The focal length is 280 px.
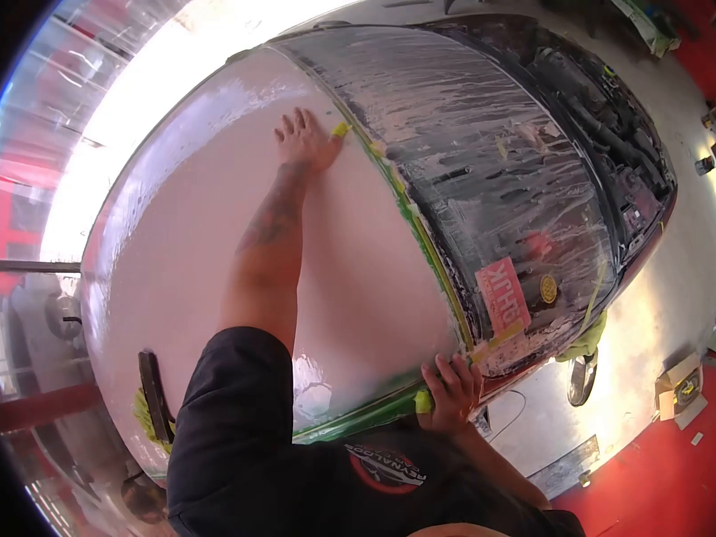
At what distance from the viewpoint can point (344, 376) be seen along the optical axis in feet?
1.345

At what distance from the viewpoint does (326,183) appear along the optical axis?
0.457 metres

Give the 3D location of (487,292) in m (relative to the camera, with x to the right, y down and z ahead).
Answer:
(0.224, 0.042, 0.441)

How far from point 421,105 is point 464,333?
49.4 cm

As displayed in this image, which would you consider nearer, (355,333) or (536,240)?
(355,333)

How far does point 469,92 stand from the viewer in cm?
62.3

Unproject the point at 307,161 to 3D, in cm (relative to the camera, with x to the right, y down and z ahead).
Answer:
(-8.3, -17.0, 41.2)

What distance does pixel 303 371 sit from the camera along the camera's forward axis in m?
0.417

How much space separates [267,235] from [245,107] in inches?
16.07

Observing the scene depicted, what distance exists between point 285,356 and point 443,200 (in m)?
0.371

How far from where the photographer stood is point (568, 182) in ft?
2.022

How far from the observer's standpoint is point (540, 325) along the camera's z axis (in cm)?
47.0

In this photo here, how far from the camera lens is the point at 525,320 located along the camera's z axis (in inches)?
18.01

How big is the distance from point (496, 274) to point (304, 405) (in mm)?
406

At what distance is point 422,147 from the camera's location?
1.597 ft

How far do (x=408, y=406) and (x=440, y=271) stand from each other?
0.227 metres

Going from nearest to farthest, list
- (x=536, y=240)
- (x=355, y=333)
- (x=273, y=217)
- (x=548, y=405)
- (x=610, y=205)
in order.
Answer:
1. (x=273, y=217)
2. (x=355, y=333)
3. (x=536, y=240)
4. (x=610, y=205)
5. (x=548, y=405)

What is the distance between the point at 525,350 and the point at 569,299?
205mm

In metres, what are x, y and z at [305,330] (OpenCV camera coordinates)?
(-0.085, 0.098, 0.428)

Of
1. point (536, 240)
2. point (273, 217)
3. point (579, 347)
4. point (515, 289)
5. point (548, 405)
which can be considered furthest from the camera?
point (548, 405)

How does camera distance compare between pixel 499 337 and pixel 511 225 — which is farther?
pixel 511 225

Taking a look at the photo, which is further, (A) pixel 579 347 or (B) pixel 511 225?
(A) pixel 579 347

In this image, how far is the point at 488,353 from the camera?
42.4 centimetres
